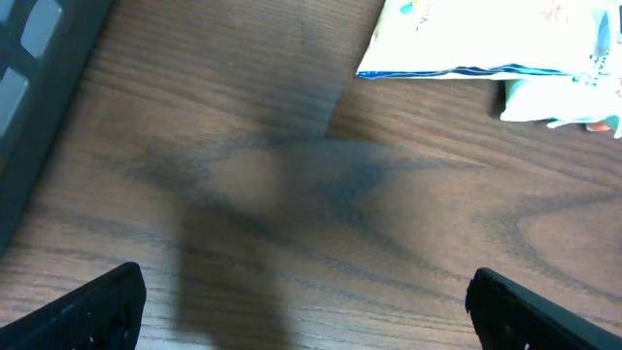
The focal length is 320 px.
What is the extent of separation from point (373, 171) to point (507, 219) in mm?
93

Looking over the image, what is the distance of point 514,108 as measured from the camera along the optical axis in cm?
20.4

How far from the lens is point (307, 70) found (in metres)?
0.196

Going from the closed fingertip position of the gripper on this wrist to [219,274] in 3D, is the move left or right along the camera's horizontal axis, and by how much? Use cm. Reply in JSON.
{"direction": "left", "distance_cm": 4.8}

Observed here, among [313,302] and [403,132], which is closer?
[313,302]

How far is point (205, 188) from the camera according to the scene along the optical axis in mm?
170

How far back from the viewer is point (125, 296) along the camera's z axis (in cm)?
7.1

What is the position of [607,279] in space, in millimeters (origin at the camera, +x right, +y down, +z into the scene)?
(189, 67, 201)

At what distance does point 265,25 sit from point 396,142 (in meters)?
0.109

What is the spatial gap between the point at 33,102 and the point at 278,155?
11.4cm

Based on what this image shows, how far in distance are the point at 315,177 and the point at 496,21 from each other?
135 mm

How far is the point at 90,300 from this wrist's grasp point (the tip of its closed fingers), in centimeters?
5.5

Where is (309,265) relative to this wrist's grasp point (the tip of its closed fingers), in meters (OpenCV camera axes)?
(-0.001, 0.015, 0.077)

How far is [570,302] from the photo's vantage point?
19.3cm

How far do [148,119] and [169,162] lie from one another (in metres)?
0.027

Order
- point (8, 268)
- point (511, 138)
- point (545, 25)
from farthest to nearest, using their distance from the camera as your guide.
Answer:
point (511, 138)
point (545, 25)
point (8, 268)

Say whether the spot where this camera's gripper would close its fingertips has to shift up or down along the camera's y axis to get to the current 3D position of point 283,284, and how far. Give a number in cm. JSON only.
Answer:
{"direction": "down", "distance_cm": 2.4}

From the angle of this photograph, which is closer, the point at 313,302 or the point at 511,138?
the point at 313,302

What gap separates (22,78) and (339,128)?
15.0cm

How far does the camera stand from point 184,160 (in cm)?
17.1

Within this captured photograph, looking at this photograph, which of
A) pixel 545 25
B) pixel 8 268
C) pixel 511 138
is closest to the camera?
pixel 8 268

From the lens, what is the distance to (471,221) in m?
0.194

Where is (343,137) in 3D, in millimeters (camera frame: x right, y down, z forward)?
(18, -23, 190)

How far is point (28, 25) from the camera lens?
0.128 m

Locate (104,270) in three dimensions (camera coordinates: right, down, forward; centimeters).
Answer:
(-10.2, 4.6, 15.3)

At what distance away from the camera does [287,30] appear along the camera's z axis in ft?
0.654

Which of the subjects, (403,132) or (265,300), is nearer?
(265,300)
